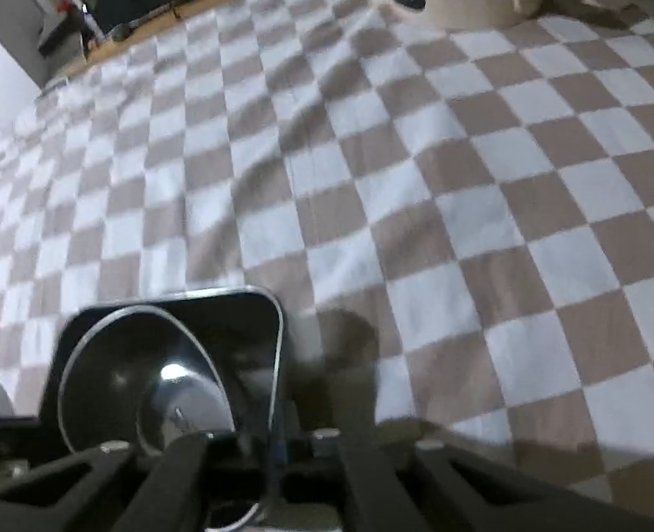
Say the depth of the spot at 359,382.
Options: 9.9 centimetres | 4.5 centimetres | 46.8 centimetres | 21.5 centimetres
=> 21.5 centimetres
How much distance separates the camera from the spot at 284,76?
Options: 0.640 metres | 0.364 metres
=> 0.364 metres
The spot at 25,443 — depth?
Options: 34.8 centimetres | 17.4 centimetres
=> 17.4 centimetres
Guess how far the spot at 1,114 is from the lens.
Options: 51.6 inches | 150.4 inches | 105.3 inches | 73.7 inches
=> 73.7 inches
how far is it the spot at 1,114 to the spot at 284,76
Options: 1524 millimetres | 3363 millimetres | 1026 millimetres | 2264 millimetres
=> 2264 millimetres
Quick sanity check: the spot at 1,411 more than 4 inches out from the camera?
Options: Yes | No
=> Yes
